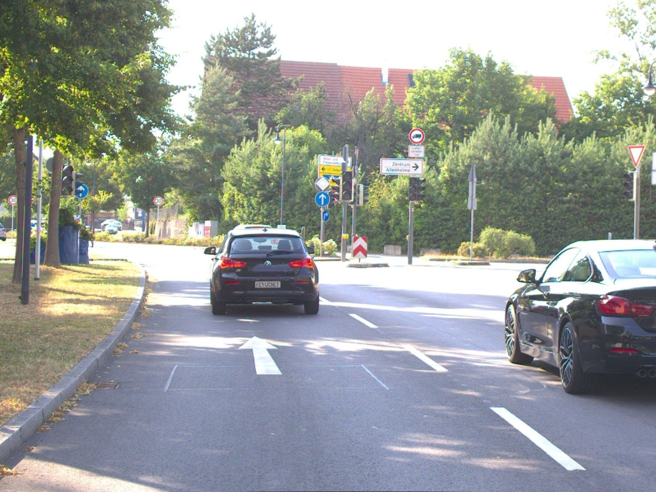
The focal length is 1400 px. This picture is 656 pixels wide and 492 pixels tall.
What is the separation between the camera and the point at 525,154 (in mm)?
70120

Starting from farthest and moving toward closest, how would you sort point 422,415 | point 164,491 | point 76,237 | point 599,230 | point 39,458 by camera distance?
1. point 599,230
2. point 76,237
3. point 422,415
4. point 39,458
5. point 164,491

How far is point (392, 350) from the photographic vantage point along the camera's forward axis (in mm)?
17010

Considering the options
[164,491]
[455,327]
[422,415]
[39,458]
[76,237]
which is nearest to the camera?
[164,491]

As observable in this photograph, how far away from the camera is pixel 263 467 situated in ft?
29.1

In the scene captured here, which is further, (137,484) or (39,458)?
(39,458)

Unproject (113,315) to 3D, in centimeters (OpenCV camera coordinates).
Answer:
(-323, 105, 2119)

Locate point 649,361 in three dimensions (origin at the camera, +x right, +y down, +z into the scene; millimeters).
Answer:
(2626, 940, 11438)

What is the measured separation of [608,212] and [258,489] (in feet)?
203

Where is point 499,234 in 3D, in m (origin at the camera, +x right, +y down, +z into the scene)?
(7.42, -0.50, 60.50)

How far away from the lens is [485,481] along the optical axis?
8.44 metres

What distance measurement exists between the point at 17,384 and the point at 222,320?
9.80 m

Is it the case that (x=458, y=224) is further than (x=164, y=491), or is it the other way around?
(x=458, y=224)

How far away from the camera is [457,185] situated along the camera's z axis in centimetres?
7244

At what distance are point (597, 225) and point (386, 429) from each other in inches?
2374

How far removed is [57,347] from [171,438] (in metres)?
6.01

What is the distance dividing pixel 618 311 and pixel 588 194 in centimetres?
5940

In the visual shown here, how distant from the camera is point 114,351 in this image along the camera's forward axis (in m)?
15.5

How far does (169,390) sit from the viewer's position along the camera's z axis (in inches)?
509

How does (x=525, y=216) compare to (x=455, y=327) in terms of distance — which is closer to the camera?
(x=455, y=327)

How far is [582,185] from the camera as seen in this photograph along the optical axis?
2695 inches

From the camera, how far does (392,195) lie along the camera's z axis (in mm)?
77047

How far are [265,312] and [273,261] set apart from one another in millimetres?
1537
